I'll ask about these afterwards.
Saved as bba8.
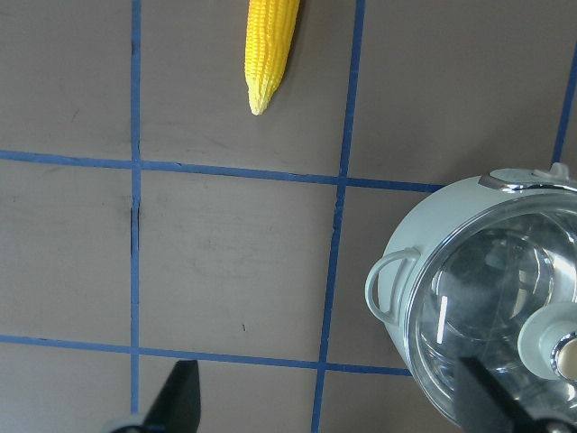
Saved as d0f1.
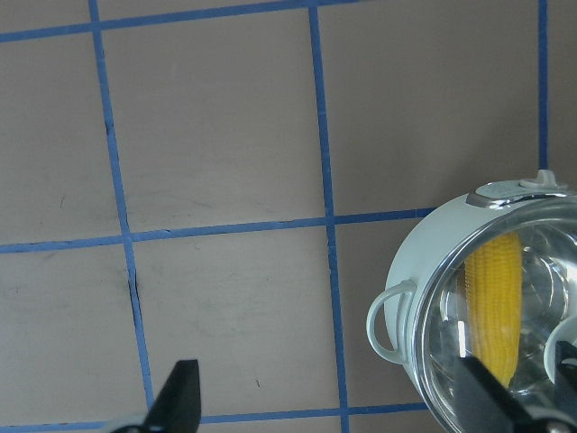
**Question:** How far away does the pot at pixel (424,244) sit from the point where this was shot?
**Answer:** Approx. 39.5 centimeters

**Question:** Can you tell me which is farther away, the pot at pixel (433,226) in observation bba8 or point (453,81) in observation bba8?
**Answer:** Point (453,81) in observation bba8

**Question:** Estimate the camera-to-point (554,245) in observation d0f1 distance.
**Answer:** Approx. 42.2 centimeters

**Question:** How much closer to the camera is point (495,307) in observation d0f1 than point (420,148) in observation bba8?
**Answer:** 8.5 centimeters

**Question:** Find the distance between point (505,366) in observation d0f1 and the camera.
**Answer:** Approx. 40.3 centimeters

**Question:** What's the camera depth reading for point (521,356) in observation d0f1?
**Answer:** Approx. 43.1 centimeters

